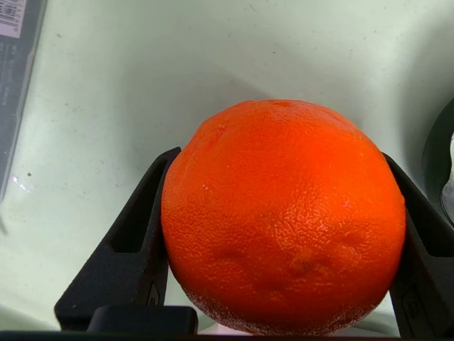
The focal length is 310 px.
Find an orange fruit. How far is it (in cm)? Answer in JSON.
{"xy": [285, 213], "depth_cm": 6.7}
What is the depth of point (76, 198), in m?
0.14
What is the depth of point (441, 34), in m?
0.12
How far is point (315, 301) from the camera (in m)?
0.07
